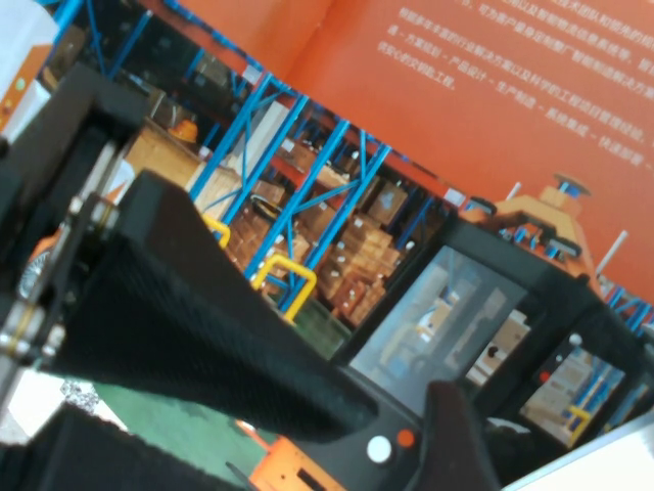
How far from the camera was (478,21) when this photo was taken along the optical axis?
0.203 metres

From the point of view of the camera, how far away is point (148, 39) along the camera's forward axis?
0.214m

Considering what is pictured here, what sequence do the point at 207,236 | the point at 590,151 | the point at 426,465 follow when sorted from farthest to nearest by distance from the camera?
1. the point at 590,151
2. the point at 207,236
3. the point at 426,465

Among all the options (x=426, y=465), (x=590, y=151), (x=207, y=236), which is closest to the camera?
(x=426, y=465)

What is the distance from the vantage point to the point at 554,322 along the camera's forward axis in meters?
0.187

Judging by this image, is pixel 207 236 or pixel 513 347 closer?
pixel 207 236

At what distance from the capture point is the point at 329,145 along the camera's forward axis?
216 millimetres

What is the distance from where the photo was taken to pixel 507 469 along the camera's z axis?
0.187 meters

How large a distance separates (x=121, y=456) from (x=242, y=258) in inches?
5.10

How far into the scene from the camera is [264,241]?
0.220 meters

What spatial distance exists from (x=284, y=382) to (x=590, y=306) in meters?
0.097

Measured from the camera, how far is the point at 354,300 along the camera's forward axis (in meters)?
0.212

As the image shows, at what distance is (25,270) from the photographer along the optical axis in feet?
0.407

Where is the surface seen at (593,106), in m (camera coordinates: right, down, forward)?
(0.081, -0.046, 0.189)

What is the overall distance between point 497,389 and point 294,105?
11.7 centimetres

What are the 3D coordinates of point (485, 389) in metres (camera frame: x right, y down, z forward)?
(0.049, 0.040, 0.192)

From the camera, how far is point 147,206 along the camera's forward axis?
12.5 cm

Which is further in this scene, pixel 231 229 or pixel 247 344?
pixel 231 229

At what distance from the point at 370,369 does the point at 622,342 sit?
0.077 meters

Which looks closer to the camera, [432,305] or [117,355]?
[117,355]

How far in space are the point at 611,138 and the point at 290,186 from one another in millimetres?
103

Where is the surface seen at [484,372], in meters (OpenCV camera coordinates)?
(0.049, 0.035, 0.193)

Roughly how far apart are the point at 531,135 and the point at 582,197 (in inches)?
0.99
